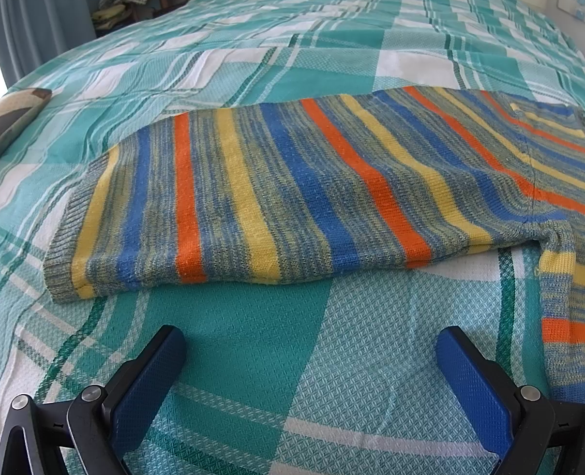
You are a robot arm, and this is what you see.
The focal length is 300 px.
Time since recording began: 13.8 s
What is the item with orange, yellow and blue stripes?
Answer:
A knit sweater
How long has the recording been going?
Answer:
The recording has been going for 13.8 seconds.
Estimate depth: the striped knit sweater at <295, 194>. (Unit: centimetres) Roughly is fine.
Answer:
12 cm
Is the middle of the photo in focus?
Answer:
Yes, the middle of the photo looks fairly sharp and clear.
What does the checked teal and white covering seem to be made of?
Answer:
It seems to be made of woven fabric.
